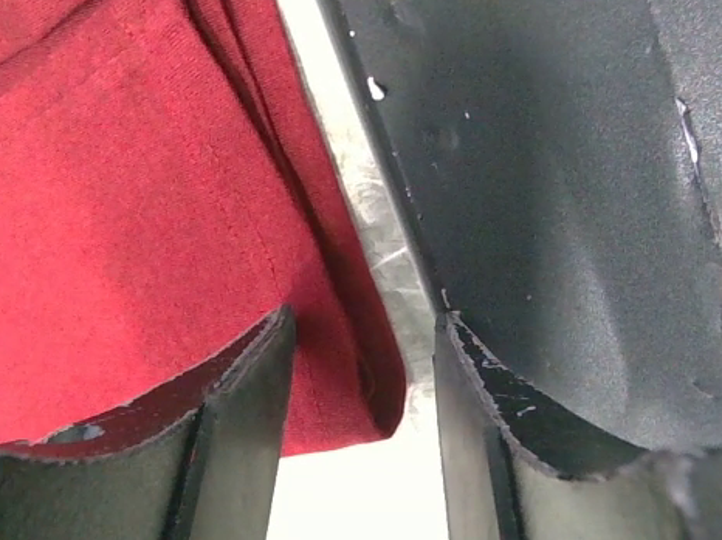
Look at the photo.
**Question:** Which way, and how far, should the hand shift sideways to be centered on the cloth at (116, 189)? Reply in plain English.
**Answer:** Should be 7.0 cm left.

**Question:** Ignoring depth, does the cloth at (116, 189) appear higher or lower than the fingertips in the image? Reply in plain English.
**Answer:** The cloth at (116, 189) is higher in the image.

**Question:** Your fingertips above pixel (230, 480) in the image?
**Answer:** Yes.

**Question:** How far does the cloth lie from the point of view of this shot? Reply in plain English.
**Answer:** Roughly 16.9 cm from the viewpoint.

